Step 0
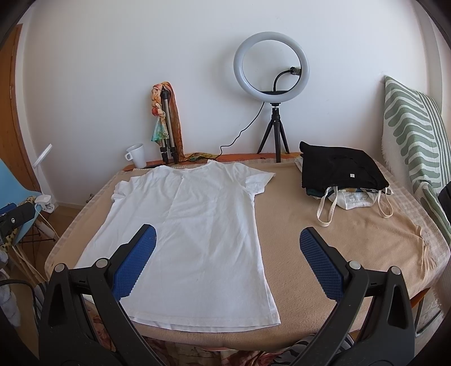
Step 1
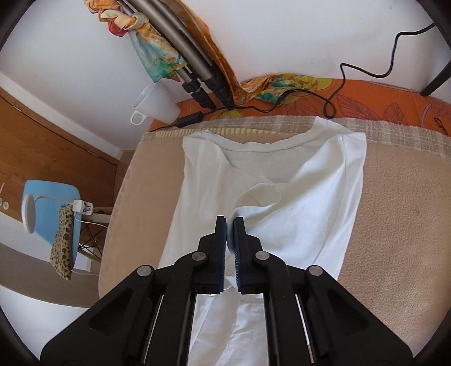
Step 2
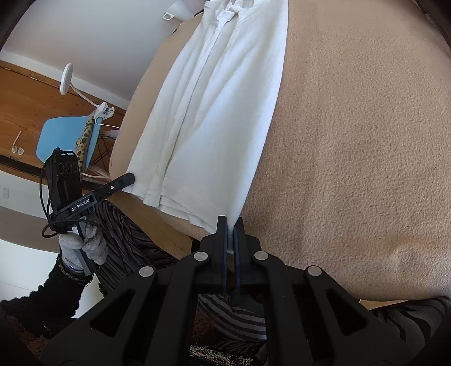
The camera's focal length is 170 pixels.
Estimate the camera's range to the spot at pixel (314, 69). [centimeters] Close to 12.8 centimetres.
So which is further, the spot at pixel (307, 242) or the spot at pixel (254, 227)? The more distant is the spot at pixel (254, 227).
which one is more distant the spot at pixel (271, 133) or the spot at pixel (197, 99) The spot at pixel (197, 99) is more distant.
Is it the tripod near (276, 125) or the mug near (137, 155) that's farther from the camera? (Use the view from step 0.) The mug lies farther out.
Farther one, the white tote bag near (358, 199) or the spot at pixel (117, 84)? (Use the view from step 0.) The spot at pixel (117, 84) is deeper.
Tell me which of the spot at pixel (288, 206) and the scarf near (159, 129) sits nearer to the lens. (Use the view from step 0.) That's the spot at pixel (288, 206).
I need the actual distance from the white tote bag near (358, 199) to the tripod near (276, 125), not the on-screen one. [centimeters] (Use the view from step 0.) Best guess: 37.2 centimetres.
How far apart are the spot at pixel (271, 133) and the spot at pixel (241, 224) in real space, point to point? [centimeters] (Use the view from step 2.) Estimated: 8.2 centimetres.
